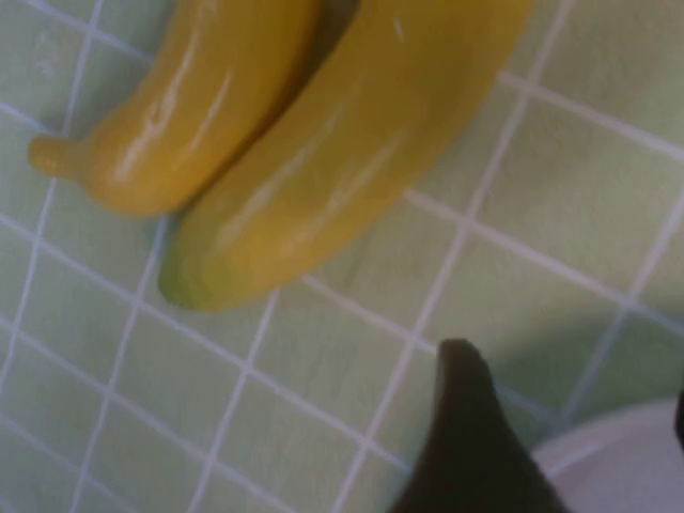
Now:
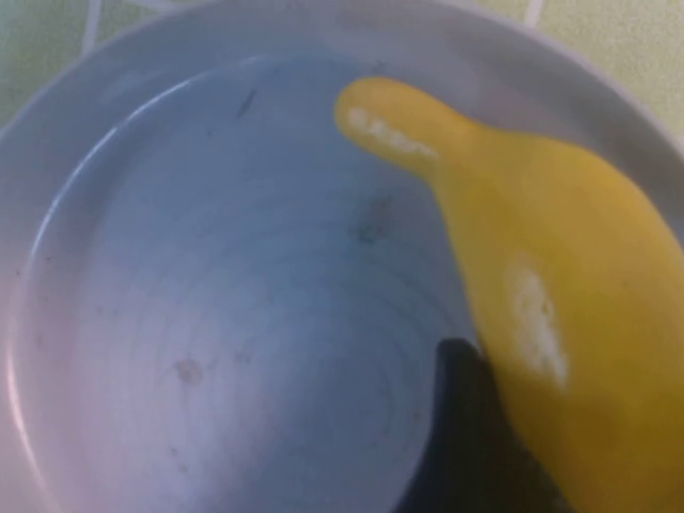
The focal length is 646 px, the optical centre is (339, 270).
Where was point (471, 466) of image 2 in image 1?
on the gripper
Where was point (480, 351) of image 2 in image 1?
on the gripper
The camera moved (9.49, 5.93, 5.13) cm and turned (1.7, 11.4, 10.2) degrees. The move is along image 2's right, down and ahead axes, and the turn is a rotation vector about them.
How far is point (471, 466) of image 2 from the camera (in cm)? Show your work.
In image 1: it moves with the camera, so can't triangulate
Estimated depth: about 7.5 cm
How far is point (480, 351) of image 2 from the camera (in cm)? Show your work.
In image 1: it moves with the camera, so can't triangulate
Estimated depth: about 11.3 cm
